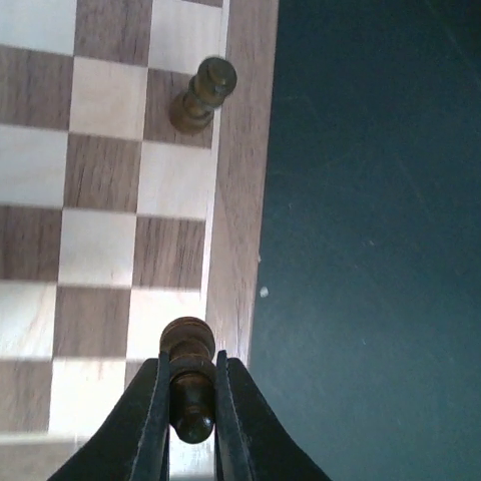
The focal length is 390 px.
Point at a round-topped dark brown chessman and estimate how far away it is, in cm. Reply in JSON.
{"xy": [193, 107], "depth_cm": 14.5}
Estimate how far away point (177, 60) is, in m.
0.165
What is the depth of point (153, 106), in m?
0.164
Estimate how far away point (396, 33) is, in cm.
21.4
